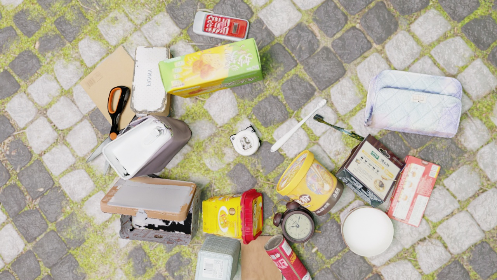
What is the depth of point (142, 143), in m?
0.751
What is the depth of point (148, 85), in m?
0.821
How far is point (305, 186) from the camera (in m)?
0.755
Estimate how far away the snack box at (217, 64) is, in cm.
80.4
